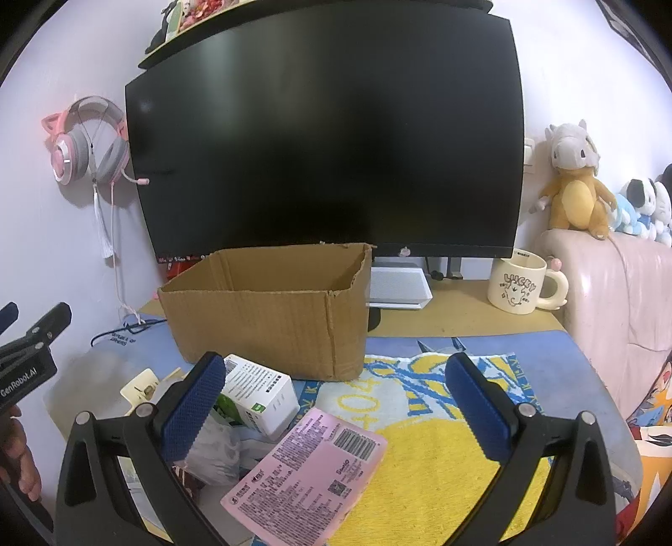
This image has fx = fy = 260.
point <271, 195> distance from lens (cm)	33.1
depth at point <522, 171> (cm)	25.5
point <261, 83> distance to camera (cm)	24.9
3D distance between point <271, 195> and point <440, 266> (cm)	34.8
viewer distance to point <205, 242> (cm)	38.1
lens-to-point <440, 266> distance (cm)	48.9
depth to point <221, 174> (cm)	32.2
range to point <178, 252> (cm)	39.8
